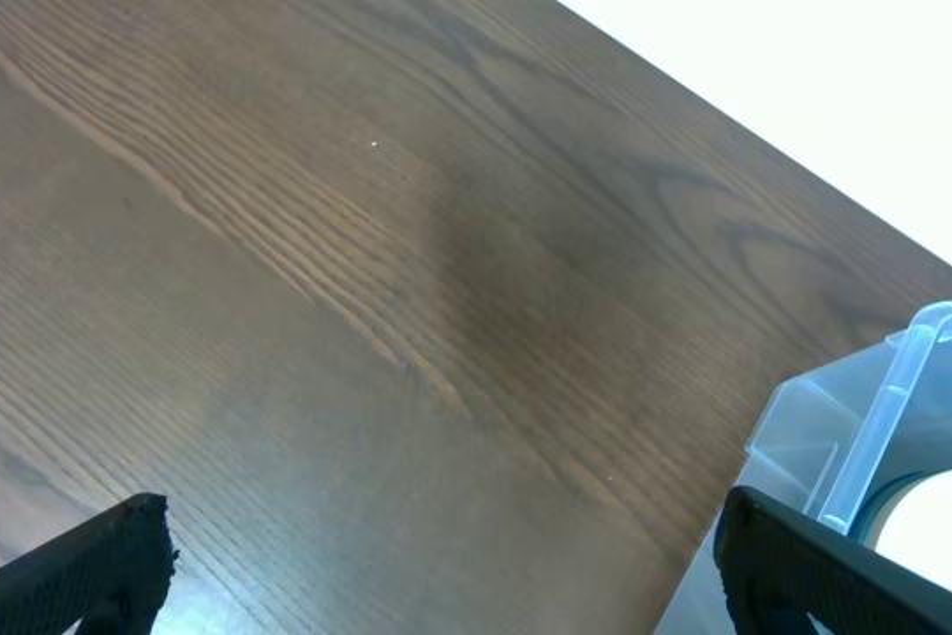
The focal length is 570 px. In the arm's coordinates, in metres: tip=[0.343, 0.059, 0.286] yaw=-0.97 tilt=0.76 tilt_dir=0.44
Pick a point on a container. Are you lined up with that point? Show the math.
Container: pixel (880, 417)
Going straight down, the gripper lands at: (361, 498)
Offset right in the image ≈ 0.255 m
Offset up in the image ≈ 0.042 m
Image right, in the arm's axes = (cos(yaw), sin(yaw)) = (cos(-0.97), sin(-0.97)) = (0.565, -0.825)
Image up, in the arm's axes = (-sin(yaw), cos(yaw)) = (0.825, 0.565)
Move = offset right × image right + offset up × image up = 0.255 × (0.565, -0.825) + 0.042 × (0.825, 0.565) = (0.179, -0.187) m
Goal = tip + move = (0.343, 0.059) + (0.179, -0.187) = (0.522, -0.128) m
Distance to move = √(0.179² + (-0.187)²) = 0.259 m
Lined up (within 0.02 m)? 0.259 ≥ 0.02, so no
